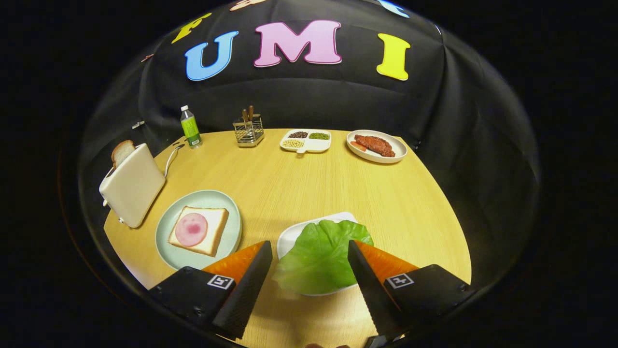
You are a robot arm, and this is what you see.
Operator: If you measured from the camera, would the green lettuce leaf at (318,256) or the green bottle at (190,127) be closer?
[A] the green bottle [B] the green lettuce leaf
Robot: [B]
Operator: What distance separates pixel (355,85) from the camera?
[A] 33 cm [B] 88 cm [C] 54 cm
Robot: [C]
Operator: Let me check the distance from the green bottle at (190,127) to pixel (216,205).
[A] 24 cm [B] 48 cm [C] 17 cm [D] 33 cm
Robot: [B]
